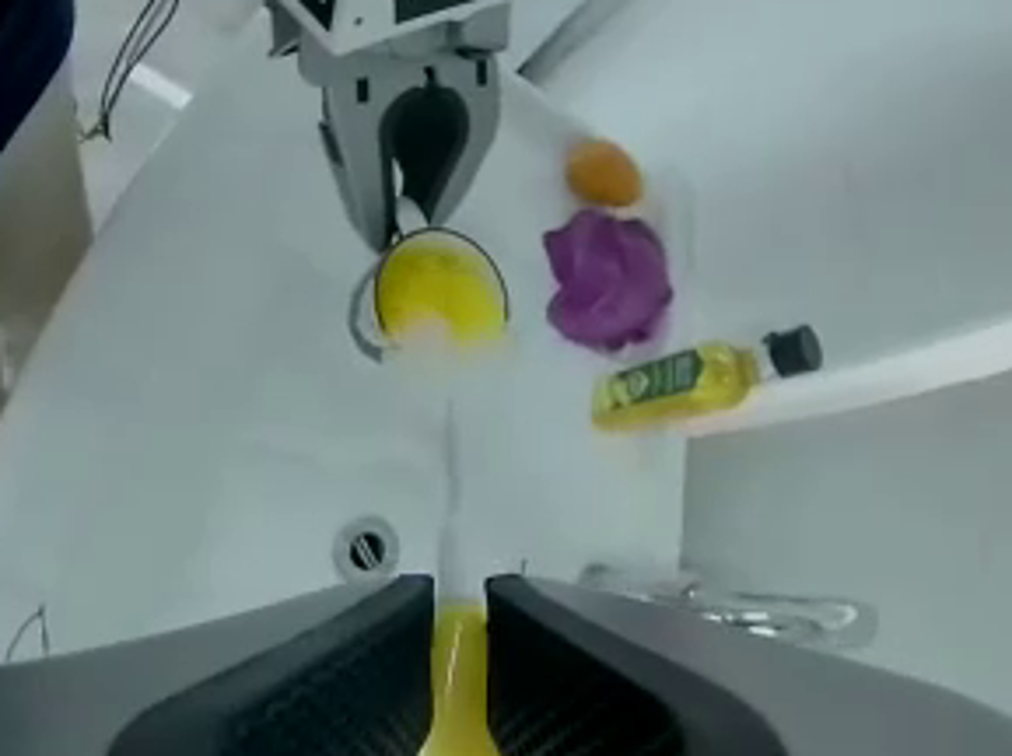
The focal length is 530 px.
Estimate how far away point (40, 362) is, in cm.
33.4
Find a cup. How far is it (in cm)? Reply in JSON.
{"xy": [428, 292], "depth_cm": 26.0}
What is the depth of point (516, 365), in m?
0.486
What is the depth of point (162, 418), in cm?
36.9
